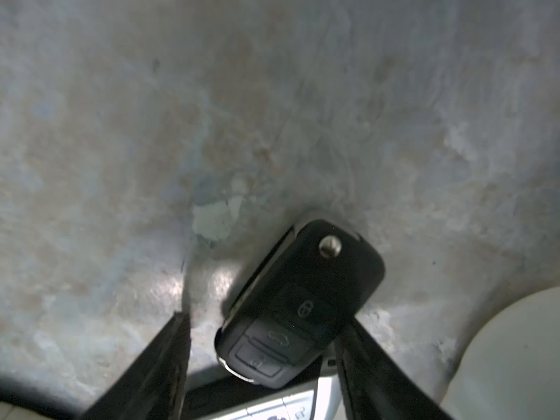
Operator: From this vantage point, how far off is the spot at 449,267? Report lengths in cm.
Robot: 10.2 centimeters
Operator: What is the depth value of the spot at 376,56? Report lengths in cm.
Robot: 7.7 centimeters
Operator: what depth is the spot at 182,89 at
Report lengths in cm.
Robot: 7.1 centimeters
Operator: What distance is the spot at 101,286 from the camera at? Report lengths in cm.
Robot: 8.5 centimeters
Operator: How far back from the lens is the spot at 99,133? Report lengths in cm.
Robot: 7.0 centimeters
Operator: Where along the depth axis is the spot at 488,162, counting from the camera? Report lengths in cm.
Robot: 9.1 centimeters
